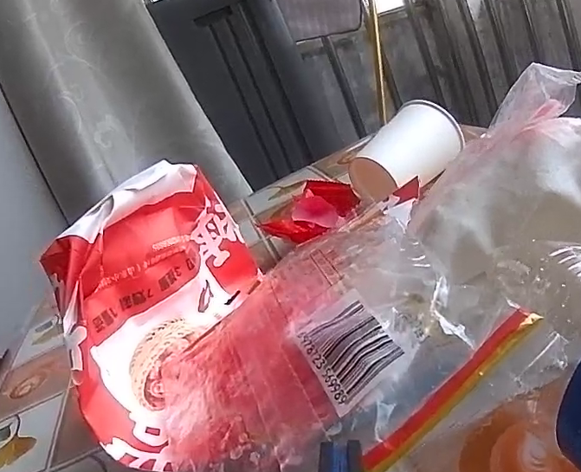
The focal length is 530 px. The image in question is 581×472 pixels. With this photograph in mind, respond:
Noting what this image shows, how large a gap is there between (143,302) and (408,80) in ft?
5.400

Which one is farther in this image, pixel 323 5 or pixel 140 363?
pixel 323 5

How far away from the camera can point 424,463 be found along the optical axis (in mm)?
189

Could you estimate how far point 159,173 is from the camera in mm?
257

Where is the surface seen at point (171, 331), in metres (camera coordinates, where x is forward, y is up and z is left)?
(0.256, -0.045, 0.059)

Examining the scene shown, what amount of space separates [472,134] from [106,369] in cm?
45.3

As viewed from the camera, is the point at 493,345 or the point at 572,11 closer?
the point at 493,345

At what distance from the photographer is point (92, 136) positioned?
88.1cm

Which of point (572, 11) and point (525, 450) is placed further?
point (572, 11)

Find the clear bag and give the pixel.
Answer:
(339, 349)

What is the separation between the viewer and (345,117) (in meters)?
1.693

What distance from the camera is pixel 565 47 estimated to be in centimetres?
111.6

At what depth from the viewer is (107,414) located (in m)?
0.208

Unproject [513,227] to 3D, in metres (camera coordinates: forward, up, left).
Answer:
(0.197, 0.005, -0.087)

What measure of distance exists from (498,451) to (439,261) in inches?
3.00

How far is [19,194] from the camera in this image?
89.5 cm

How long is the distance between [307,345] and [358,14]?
1.385 metres

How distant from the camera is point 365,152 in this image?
42.7cm
